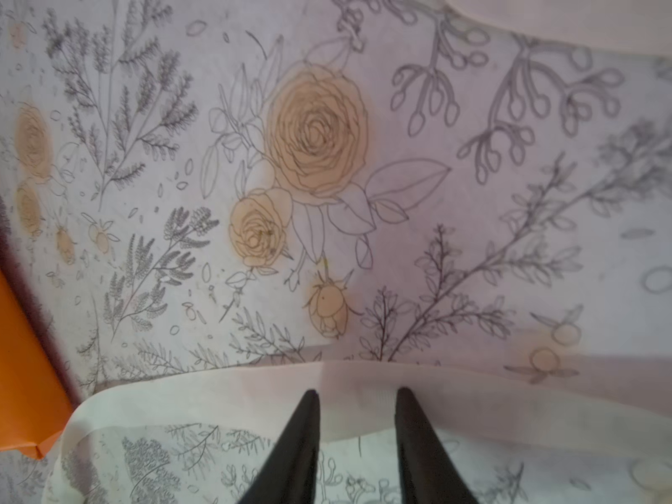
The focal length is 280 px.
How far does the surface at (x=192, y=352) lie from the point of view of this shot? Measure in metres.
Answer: 0.14
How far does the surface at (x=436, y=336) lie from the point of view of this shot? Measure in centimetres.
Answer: 9
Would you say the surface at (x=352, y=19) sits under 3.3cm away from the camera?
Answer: no
